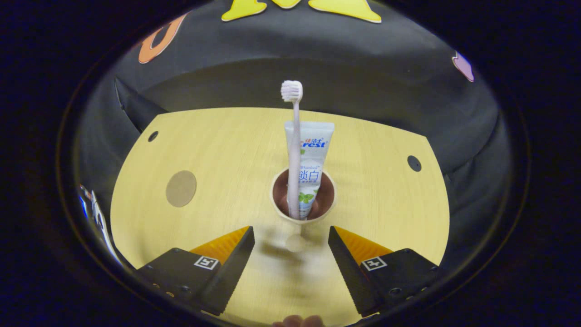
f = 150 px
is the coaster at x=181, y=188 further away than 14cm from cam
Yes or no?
yes
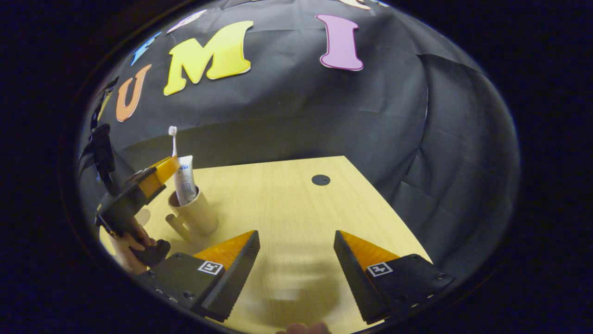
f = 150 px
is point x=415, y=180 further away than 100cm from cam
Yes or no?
no
